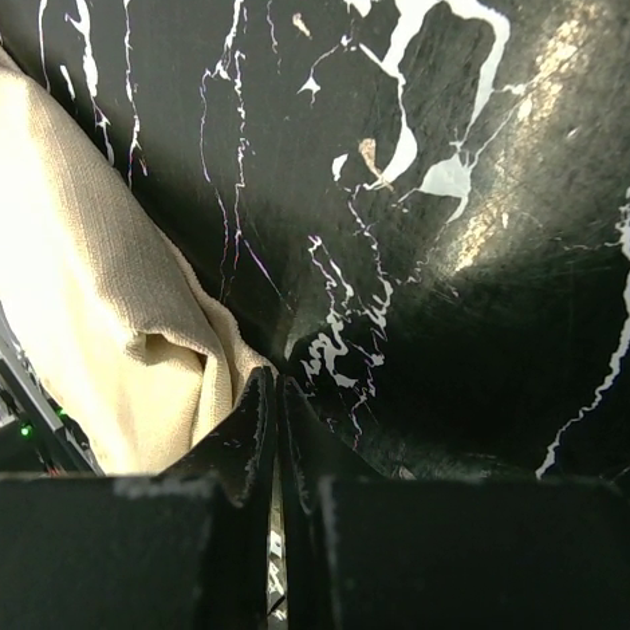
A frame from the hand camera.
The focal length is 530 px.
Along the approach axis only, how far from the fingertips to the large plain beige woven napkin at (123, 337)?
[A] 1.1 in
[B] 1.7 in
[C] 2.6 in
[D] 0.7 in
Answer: D
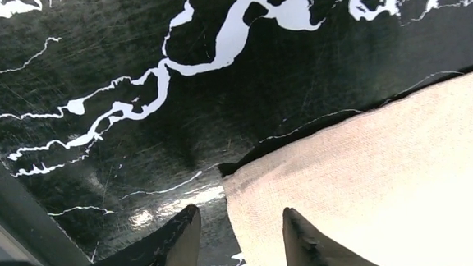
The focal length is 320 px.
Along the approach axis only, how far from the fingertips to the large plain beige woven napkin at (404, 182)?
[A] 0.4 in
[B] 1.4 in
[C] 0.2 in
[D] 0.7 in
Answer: B
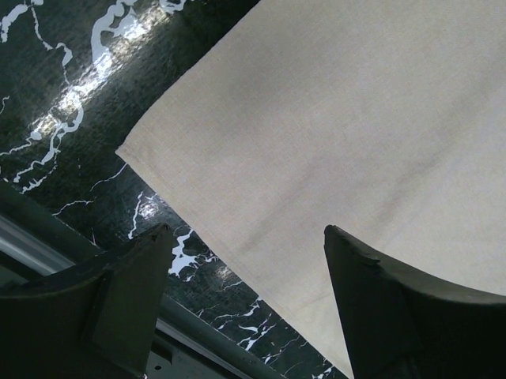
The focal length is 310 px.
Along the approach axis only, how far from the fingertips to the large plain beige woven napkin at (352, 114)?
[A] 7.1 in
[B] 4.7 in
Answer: B
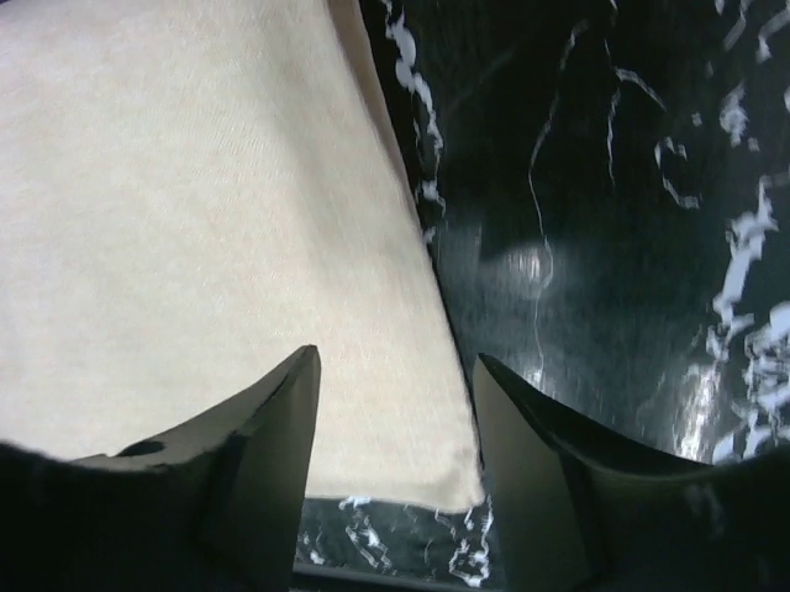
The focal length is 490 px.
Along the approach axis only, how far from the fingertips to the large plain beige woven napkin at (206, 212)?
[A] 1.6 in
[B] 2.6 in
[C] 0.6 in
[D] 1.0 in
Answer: B
